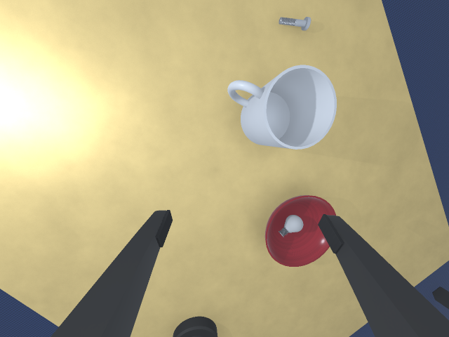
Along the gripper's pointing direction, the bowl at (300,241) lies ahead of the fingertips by 118 mm.
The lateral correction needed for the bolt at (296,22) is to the right.
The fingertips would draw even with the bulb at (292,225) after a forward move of 113 mm.
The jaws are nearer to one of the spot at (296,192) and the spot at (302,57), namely the spot at (296,192).
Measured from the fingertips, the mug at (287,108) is 226 mm away.
